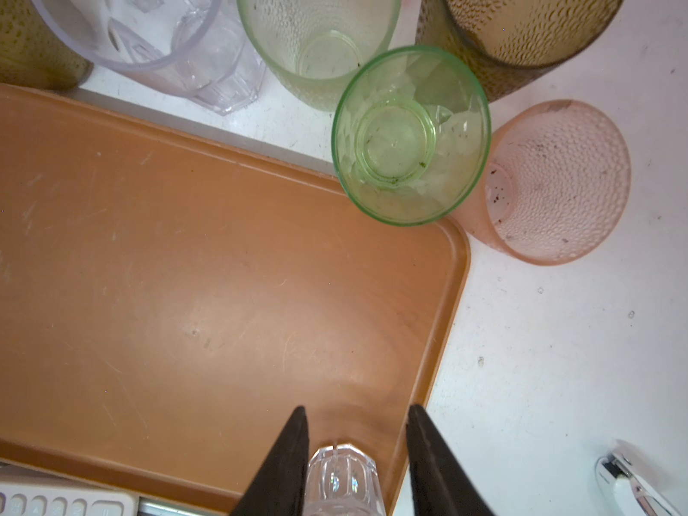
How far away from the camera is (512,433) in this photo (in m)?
0.239

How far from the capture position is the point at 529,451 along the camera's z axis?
0.791 feet

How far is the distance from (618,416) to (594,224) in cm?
19.4

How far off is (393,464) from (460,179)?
225 mm

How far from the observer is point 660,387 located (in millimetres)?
230

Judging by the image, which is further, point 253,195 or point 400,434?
point 400,434

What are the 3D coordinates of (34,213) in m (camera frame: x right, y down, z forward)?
(-0.228, -0.031, 0.220)

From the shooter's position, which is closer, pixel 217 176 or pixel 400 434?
pixel 217 176

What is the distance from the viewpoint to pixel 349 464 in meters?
0.229

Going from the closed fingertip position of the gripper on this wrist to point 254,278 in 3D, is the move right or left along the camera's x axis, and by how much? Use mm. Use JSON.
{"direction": "left", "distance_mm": 70}

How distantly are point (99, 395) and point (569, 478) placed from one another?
1.310 ft

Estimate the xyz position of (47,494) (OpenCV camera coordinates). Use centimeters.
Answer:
(-23.4, 17.5, 23.6)

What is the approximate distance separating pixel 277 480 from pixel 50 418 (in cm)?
29.7

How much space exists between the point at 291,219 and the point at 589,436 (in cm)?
30.0

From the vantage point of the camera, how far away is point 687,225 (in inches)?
8.36

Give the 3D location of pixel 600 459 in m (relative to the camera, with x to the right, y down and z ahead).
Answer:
(0.219, 0.161, 0.239)

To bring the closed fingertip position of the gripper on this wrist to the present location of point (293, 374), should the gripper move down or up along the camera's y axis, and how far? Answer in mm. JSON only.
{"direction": "down", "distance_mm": 37}

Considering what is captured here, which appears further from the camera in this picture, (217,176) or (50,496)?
(50,496)

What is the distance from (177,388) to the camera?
237 mm

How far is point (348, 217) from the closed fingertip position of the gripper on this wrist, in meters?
0.144

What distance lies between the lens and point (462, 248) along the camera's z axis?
0.693 ft

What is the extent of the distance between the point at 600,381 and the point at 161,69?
1.157 ft

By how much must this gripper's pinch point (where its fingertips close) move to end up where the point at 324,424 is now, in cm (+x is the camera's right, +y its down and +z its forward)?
(-1.8, 7.8, 14.5)

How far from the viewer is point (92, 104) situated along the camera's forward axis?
0.207 meters

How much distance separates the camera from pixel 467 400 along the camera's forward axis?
0.236 metres
